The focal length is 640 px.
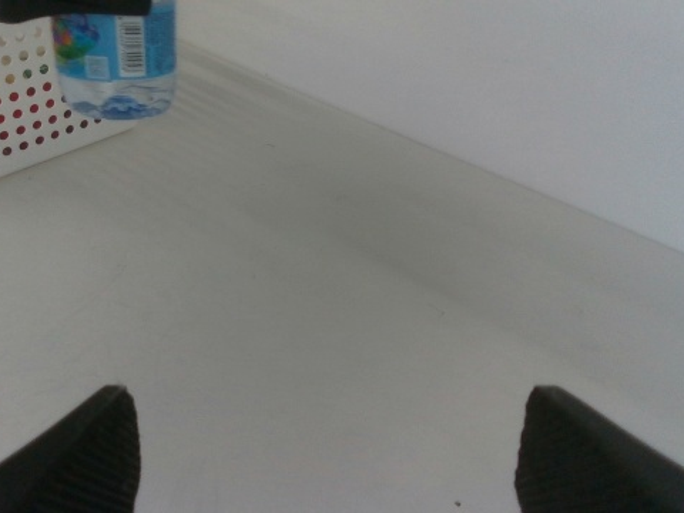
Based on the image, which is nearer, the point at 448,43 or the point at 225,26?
the point at 448,43

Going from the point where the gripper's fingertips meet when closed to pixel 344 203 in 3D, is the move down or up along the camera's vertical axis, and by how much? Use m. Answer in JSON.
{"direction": "up", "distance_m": 0.080}

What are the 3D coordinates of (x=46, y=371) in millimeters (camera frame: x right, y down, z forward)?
(-191, 74, 407)

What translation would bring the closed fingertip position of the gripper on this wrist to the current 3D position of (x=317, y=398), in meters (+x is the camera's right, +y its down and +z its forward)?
(-0.015, 0.059, 0.294)

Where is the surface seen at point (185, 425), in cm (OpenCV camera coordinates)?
(-9.5, 10.2, 38.6)

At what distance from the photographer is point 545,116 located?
0.599m

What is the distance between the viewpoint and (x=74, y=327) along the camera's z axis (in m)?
0.439

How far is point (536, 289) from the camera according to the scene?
20.22 inches

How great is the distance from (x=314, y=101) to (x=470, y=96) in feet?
0.615

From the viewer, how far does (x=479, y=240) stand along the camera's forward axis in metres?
0.559

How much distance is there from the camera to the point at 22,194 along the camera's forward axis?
1.806ft

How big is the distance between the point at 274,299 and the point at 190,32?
0.514m

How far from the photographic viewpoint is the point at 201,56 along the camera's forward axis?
81.0 centimetres

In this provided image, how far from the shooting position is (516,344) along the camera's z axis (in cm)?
46.6

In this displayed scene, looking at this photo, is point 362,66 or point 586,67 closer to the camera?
point 586,67

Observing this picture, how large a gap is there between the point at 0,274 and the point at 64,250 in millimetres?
50

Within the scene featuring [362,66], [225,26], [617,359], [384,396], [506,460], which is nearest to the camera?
[506,460]

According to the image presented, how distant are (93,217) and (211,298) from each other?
0.145m

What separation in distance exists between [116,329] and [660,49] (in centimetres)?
45.9

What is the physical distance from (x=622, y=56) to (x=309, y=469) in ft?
1.332

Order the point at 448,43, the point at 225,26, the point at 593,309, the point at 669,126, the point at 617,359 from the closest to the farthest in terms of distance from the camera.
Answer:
the point at 617,359 < the point at 593,309 < the point at 669,126 < the point at 448,43 < the point at 225,26

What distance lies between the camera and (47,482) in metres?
0.080

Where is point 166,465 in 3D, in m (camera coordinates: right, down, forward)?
(-0.101, 0.120, 0.365)

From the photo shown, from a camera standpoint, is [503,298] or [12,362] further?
[503,298]

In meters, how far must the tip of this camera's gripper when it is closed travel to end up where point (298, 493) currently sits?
0.262

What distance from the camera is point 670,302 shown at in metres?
0.517

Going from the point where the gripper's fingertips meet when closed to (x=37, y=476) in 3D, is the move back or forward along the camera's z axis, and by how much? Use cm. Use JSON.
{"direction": "back", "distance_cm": 3.8}
